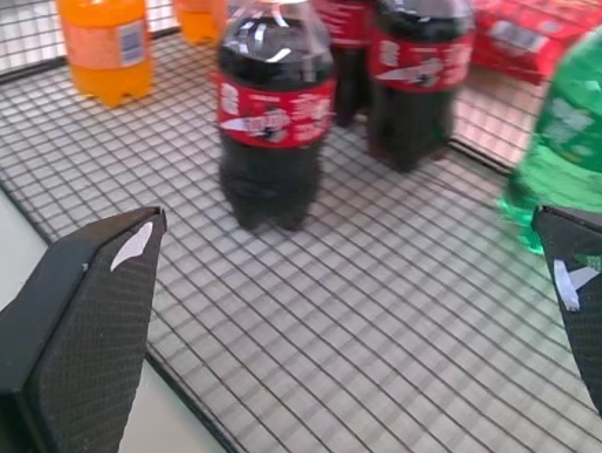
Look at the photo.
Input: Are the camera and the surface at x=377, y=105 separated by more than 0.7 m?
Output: no
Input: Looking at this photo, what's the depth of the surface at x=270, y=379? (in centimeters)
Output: 26.1 cm
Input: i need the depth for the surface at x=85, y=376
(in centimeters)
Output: 6.9 cm
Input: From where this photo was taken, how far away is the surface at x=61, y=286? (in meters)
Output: 0.068 m
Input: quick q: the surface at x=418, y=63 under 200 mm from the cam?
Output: no
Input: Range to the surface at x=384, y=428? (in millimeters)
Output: 247 mm
